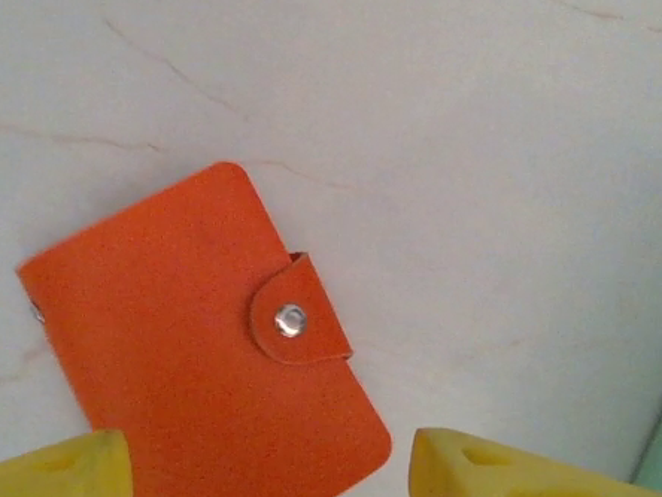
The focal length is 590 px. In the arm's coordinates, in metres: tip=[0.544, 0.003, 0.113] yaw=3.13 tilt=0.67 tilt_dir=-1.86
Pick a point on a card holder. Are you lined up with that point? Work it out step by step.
Card holder: at (207, 429)
Going straight down, the gripper lands at: (215, 415)
Gap right in the image ≈ -0.003 m
Gap up in the image ≈ -0.003 m
Image right, in the arm's axes = (cos(yaw), sin(yaw)) = (cos(3.13), sin(3.13)) = (-1.000, 0.012)
Image up, in the arm's axes = (-sin(yaw), cos(yaw)) = (-0.012, -1.000)
Move = gap right × image right + gap up × image up = -0.003 × (-1.000, 0.012) + (-0.003) × (-0.012, -1.000) = (0.003, 0.003) m
New position = tip + move = (0.544, 0.003) + (0.003, 0.003) = (0.547, 0.006) m
Length of the move = √(0.003² + 0.003²) = 0.004 m
Lined up (within 0.02 m)? 0.004 < 0.02, so yes
